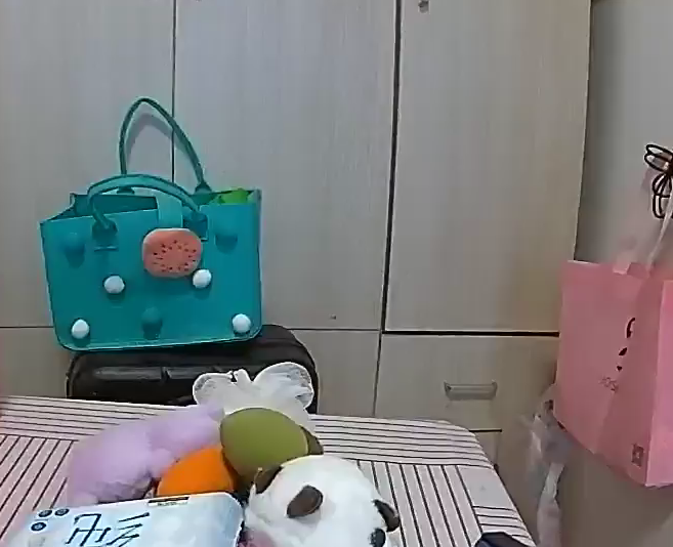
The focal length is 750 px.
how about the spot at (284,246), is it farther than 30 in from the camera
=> yes
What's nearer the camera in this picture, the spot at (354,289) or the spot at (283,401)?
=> The spot at (283,401) is the nearer one.
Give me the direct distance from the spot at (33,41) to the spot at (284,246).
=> They're about 20.7 in apart.
